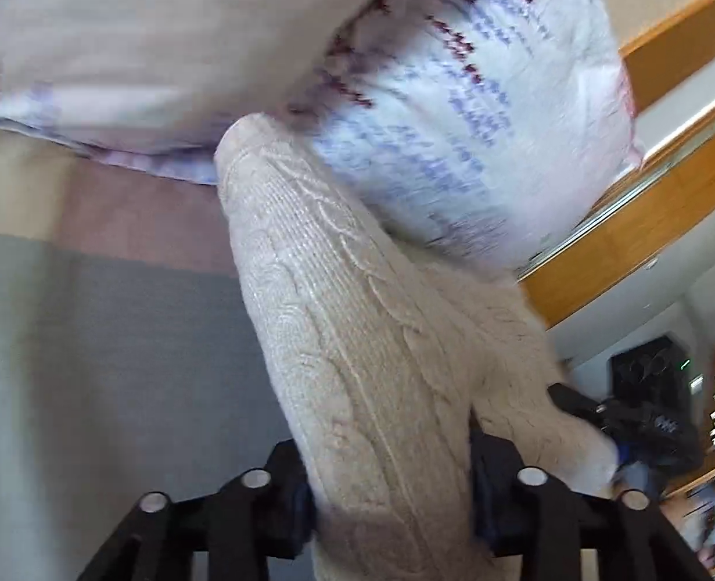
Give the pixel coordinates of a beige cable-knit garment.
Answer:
(351,351)

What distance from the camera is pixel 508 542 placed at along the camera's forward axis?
6.2cm

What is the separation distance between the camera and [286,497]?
0.076 m

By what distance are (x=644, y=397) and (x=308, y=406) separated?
294mm

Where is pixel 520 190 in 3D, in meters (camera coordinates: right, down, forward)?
(0.166, -0.107, 0.338)

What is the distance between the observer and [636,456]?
193mm

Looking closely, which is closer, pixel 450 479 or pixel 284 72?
pixel 450 479

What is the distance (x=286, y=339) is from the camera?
3.99 inches

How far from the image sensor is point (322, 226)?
4.54 inches

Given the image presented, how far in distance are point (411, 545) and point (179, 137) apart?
23.5 centimetres

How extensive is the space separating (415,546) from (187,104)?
0.762 ft

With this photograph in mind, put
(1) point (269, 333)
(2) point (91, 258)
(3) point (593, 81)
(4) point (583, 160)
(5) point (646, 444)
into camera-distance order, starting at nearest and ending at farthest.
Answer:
(1) point (269, 333)
(2) point (91, 258)
(5) point (646, 444)
(3) point (593, 81)
(4) point (583, 160)

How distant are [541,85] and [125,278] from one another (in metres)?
0.342

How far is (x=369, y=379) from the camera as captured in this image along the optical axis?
0.092 metres

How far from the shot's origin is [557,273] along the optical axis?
5.529 feet

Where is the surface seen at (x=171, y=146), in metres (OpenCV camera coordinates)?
(-0.119, -0.092, 0.193)

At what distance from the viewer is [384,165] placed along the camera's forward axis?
293mm

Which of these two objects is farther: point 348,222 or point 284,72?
point 284,72
